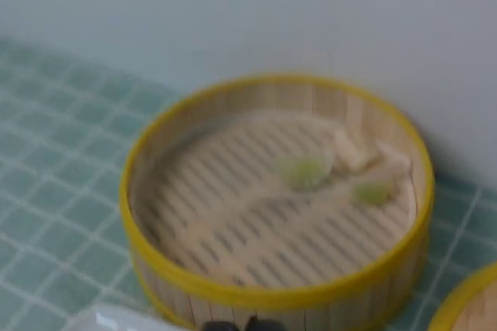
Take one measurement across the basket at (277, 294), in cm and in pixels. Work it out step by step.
Real span ≈ 24.4 cm
Edge pixels: (122, 173), (428, 241)
Apparent span = √((428 - 122)² + (241 - 173)²) = 313 px
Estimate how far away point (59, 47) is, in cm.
81.2
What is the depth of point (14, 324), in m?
0.533
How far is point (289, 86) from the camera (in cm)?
65.3
